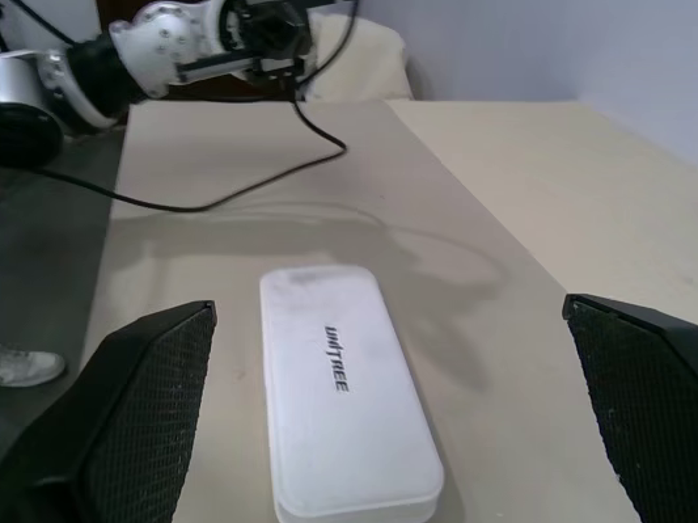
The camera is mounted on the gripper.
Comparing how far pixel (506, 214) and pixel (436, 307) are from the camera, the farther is pixel (506, 214).
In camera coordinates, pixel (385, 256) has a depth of 45.7 cm.
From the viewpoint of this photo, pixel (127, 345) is 7.2 cm away.
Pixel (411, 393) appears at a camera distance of 30.1 cm.
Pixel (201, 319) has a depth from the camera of 9.5 cm.
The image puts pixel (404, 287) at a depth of 42.4 cm.
